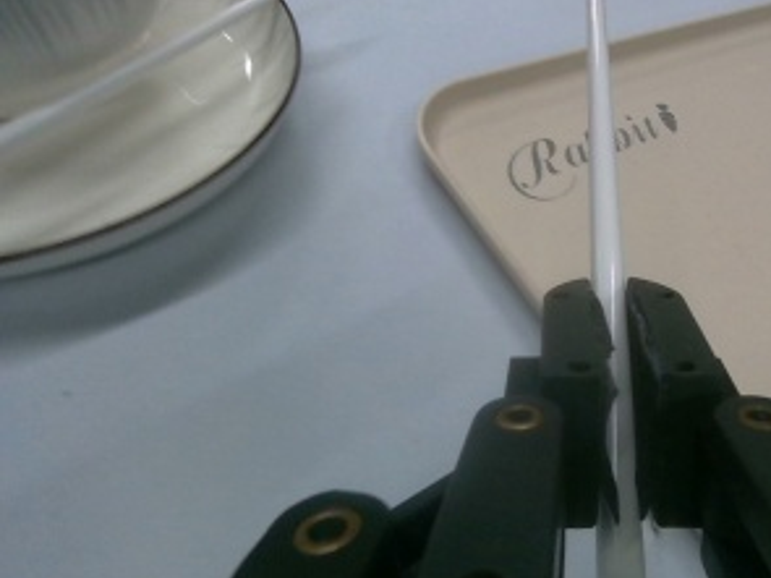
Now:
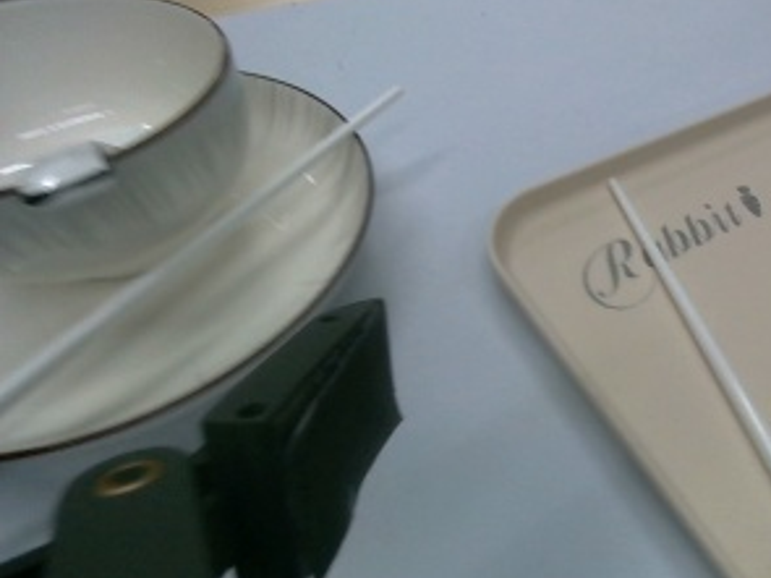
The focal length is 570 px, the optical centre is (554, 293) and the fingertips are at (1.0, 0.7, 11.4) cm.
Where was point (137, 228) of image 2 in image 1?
[36, 55]
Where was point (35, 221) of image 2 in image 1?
out of view
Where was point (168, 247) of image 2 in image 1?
[71, 83]
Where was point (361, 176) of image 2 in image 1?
[287, 47]
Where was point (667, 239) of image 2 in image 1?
[589, 143]
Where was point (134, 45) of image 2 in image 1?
out of view
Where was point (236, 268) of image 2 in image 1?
[144, 125]
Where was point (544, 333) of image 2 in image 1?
[471, 213]
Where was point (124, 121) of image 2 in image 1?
out of view
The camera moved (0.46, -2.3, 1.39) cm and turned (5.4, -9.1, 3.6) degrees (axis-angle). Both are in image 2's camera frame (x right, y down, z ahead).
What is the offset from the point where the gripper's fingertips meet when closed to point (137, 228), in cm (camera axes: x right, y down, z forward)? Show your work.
Match in image 1: (36, 55)
Lens distortion: small
Without the rotation = (36, 55) rotated by (-5.4, 9.1, -3.6) degrees = (183, 164)
Disparity in y = 164 − 228 = -64 px
Pixels from centre = 164 − 293 = -129 px
Depth = (focal length × move down − pixels from centre × move ahead) ÷ disparity = (570 × (-2.3) − (-129) × 1.39) ÷ (-64) = (-1311 − (-179.31)) ÷ (-64) = -1131.69 ÷ (-64) = 17.7 cm
Right of the camera ≈ -13.1 cm
Down from the camera ≈ -2.0 cm
Offset = (right, down, depth) − fingertips = (-13.1, -2.0, 17.7) − (1.0, 0.7, 11.4) = (-14.1, -2.7, 6.3) cm
If I closed now, would that point be between the fingertips? no
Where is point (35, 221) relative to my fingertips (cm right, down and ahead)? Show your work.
Match in image 1: out of view, so can't triangulate
Depth by eye ≈ 15.0 cm
Right of the camera = (x − centre x) × depth ÷ focal length = (35 − 554) × 15.0 ÷ 570 = -13.7 cm
Down from the camera = (y − centre y) × depth ÷ focal length = (221 − 293) × 15.0 ÷ 570 = -1.9 cm
Offset = (right, down, depth) − fingertips = (-13.7, -1.9, 15.0) − (1.0, 0.7, 11.4) = (-14.7, -2.6, 3.6) cm
If I closed now, would that point be between the fingertips? no
